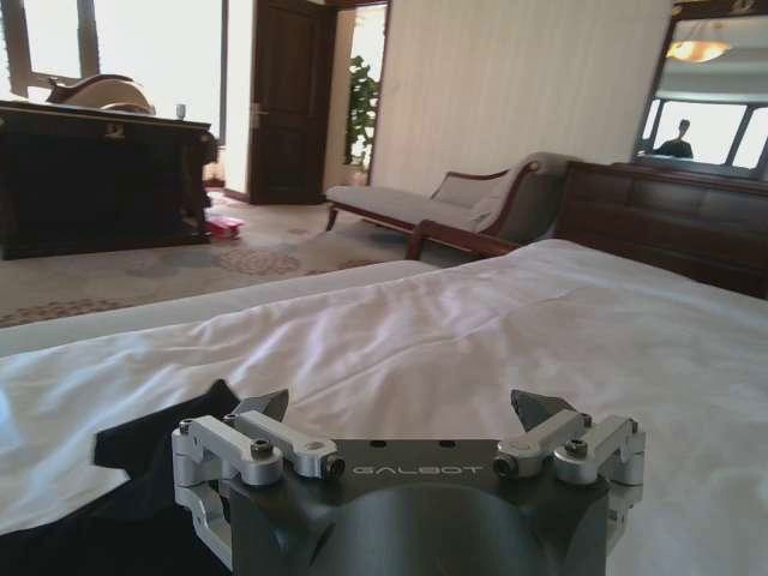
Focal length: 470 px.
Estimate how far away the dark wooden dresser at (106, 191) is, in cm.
278.6
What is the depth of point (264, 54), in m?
4.490
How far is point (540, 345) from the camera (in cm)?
71.4
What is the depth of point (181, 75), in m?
4.734
